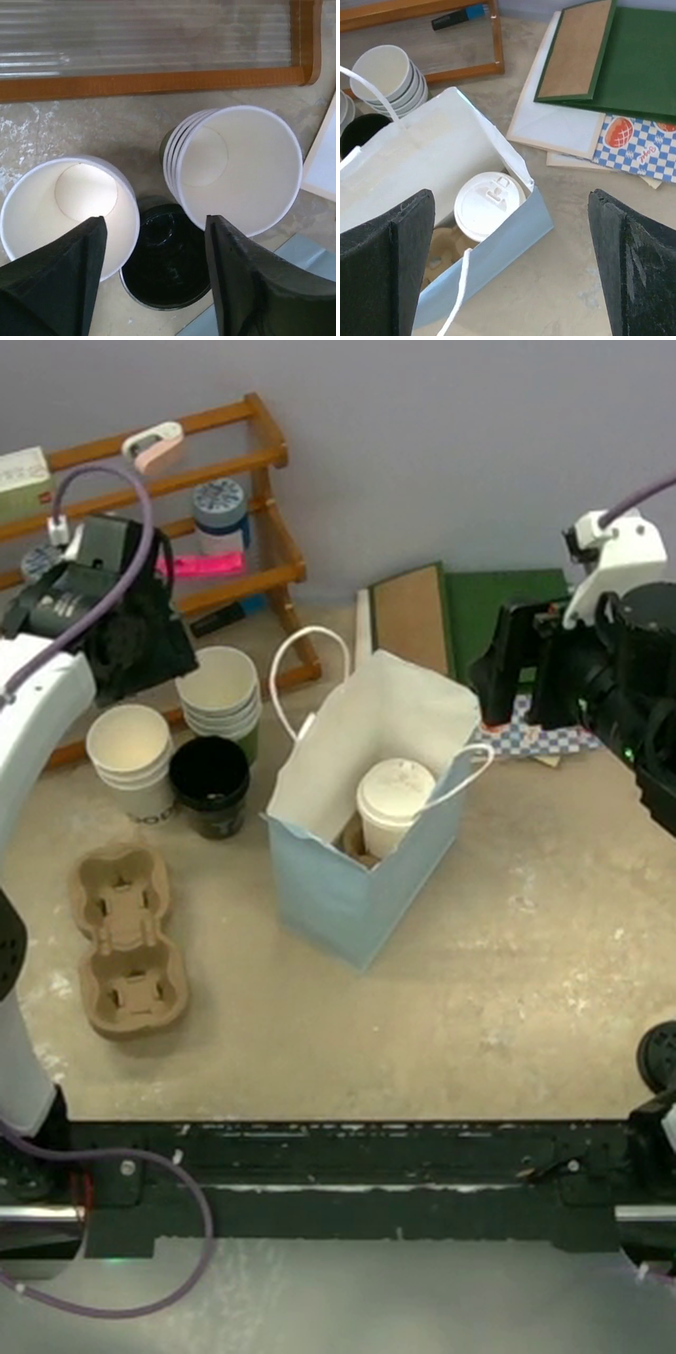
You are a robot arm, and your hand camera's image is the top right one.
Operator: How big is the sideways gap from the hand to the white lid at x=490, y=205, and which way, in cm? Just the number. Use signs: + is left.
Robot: 2.8
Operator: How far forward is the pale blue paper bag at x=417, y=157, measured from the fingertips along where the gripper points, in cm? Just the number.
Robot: 13.5
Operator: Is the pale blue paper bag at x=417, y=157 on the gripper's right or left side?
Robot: left
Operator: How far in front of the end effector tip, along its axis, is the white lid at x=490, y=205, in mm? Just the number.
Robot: 123
